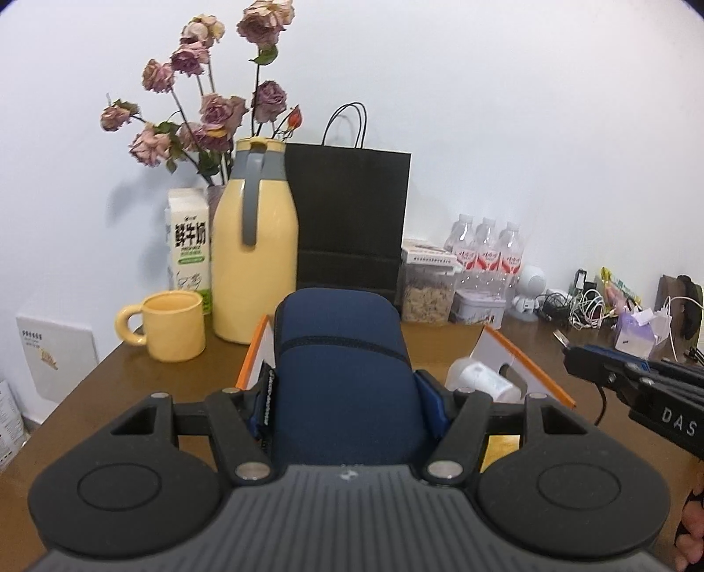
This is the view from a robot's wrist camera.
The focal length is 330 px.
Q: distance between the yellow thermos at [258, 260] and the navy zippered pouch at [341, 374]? Around 36.5 cm
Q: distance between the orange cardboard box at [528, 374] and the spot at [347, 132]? Around 57.7 cm
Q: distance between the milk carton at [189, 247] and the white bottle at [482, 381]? Around 50.4 cm
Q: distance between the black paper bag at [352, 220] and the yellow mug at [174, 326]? Around 36.0 cm
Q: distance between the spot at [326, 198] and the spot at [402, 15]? Around 50.4 cm
